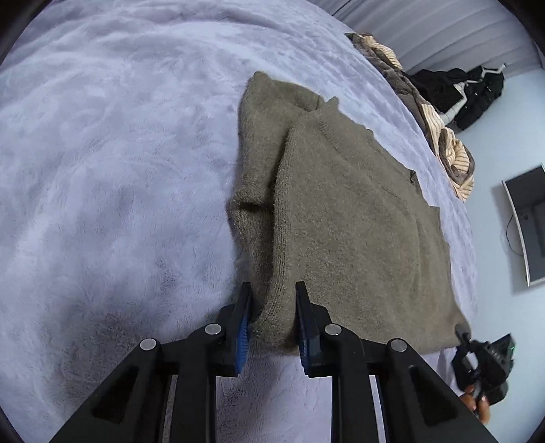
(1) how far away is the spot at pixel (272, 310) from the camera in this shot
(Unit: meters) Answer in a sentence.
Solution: The distance between the lens and the spot at pixel (272, 310) is 0.106 m.
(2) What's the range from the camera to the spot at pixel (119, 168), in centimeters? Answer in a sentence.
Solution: The range from the camera to the spot at pixel (119, 168) is 10.8 cm.
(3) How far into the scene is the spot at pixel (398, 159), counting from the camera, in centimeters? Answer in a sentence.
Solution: The z-distance from the camera to the spot at pixel (398, 159) is 33.4 cm.
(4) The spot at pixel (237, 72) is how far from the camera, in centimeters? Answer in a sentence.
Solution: The distance between the lens and the spot at pixel (237, 72) is 18.8 cm.
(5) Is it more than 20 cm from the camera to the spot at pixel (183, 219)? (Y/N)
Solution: N
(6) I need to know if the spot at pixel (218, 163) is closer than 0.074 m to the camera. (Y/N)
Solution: N
